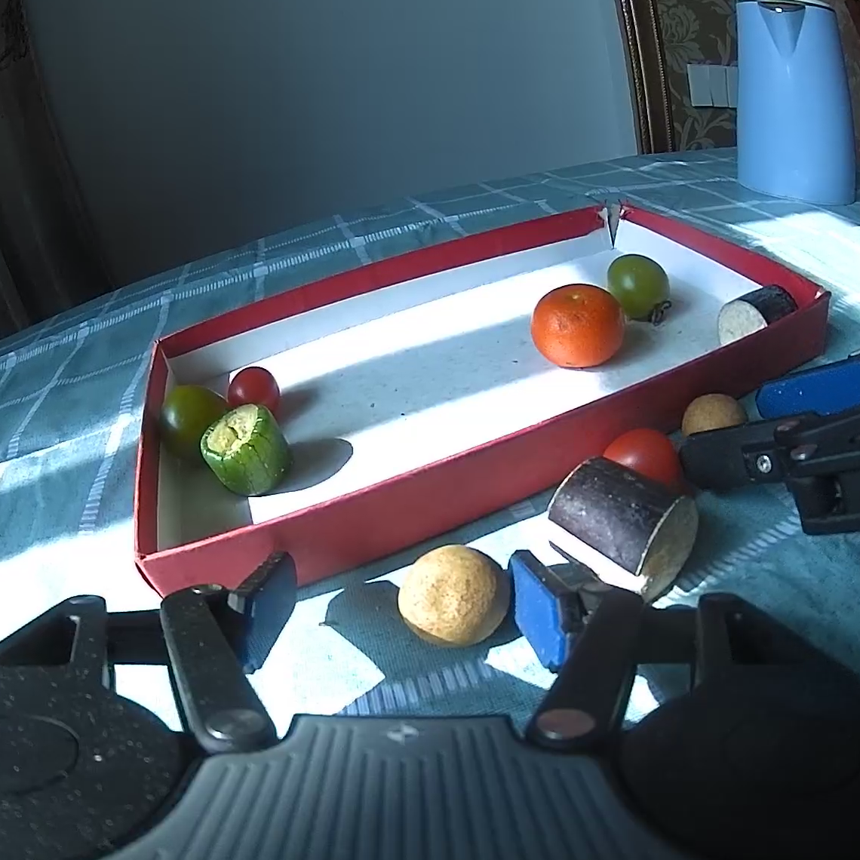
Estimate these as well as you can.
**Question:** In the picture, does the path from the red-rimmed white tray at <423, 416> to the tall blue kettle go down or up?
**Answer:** up

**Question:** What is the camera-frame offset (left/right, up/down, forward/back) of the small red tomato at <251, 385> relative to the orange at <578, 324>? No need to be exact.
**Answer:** left: 6 inches; down: 1 inch; forward: 1 inch

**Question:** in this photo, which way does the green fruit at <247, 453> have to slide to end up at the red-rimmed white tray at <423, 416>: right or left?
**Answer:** right

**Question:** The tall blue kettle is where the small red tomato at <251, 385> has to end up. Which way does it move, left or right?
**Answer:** right

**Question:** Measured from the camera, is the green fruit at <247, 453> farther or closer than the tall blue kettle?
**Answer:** closer

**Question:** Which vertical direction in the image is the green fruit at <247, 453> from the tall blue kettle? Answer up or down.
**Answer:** down

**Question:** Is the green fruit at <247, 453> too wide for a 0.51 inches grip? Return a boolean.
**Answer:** true

